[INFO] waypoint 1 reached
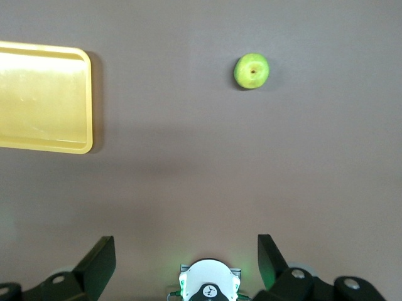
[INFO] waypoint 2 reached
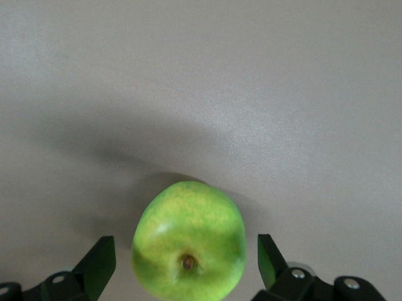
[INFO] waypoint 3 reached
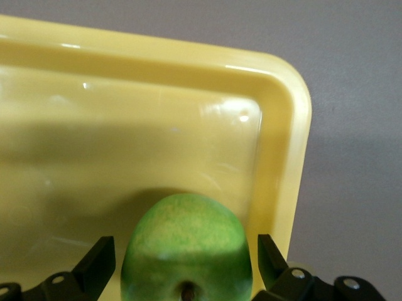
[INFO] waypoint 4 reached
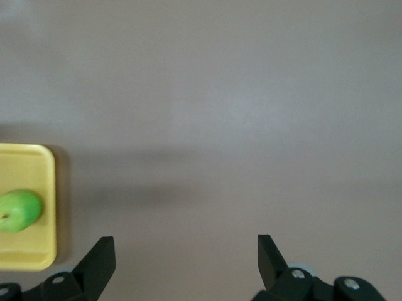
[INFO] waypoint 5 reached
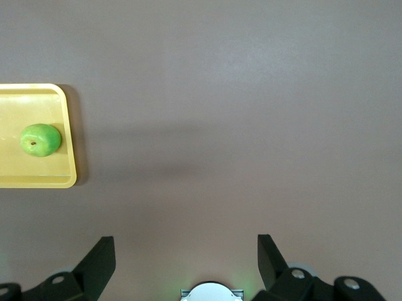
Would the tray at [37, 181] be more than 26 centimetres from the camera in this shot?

yes

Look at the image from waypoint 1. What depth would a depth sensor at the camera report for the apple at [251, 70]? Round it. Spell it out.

fifty-four centimetres

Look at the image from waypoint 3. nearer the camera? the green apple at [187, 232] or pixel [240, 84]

the green apple at [187, 232]

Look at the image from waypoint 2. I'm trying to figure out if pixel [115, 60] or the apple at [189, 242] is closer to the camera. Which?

the apple at [189, 242]

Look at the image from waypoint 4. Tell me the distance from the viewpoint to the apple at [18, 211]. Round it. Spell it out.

forty-six centimetres

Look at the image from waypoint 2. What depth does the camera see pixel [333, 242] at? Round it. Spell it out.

twenty-one centimetres

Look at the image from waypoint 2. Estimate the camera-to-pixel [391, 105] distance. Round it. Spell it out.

twenty centimetres

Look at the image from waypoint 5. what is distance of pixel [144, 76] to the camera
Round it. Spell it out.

fifty-eight centimetres

